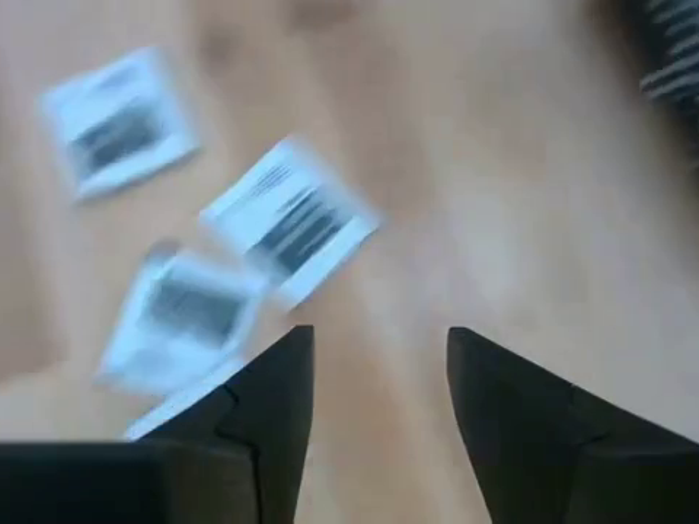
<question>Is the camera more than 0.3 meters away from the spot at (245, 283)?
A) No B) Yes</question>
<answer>A)</answer>
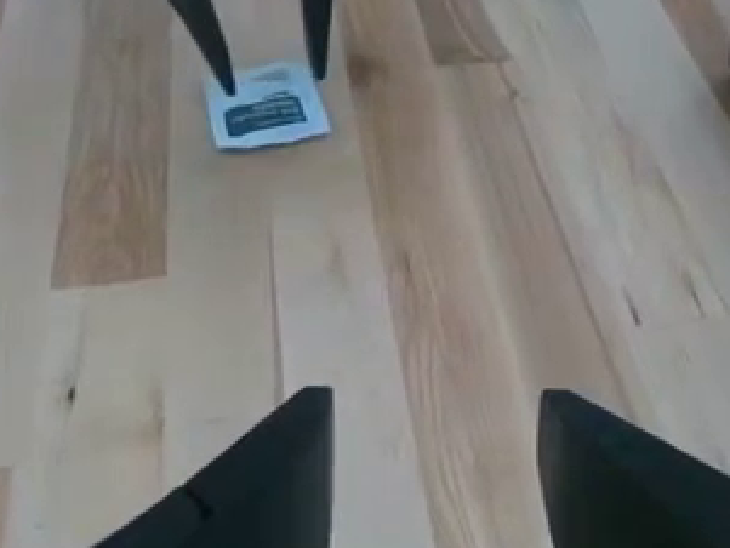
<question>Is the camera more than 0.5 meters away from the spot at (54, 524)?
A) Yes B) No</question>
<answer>B)</answer>
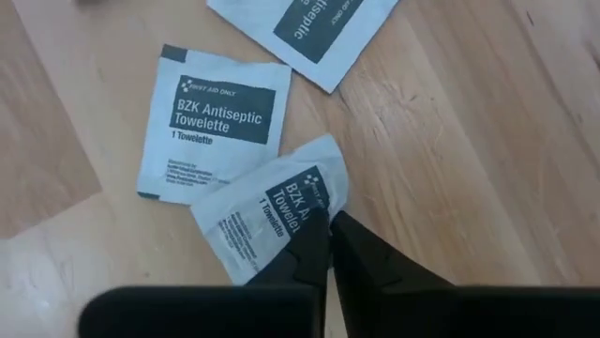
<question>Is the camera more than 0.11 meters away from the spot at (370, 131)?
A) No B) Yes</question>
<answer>A)</answer>
